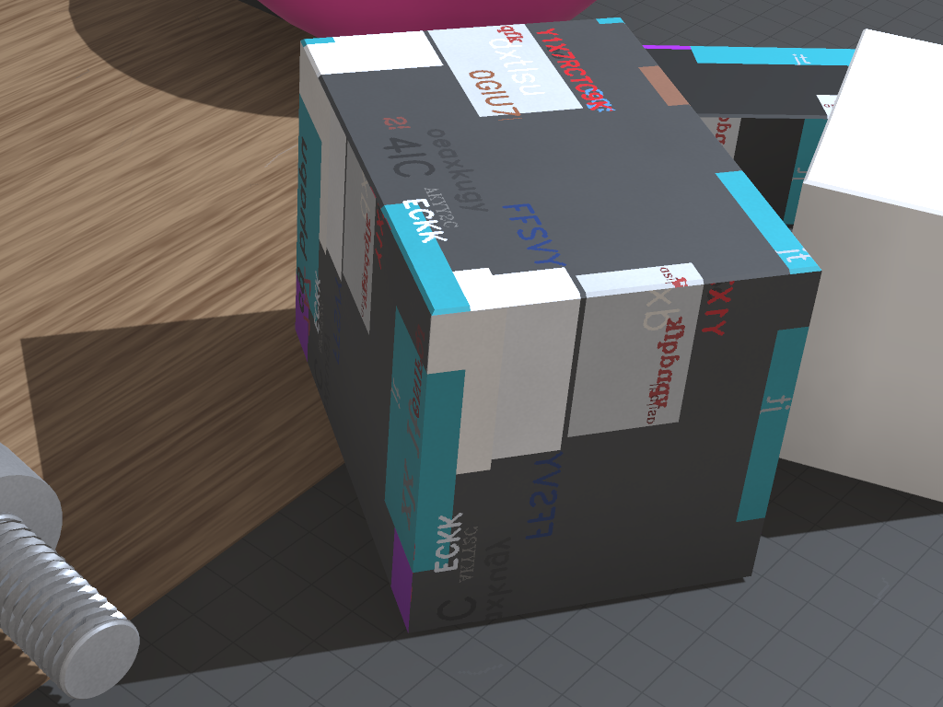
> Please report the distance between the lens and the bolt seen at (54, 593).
around 14.4 inches
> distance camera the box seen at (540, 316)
around 14.0 inches
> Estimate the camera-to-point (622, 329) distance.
around 14.3 inches
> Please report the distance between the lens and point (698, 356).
around 14.8 inches
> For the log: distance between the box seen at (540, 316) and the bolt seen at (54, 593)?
around 4.6 inches
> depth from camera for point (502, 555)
around 15.5 inches
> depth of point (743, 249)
around 14.7 inches
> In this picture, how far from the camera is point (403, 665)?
around 15.5 inches
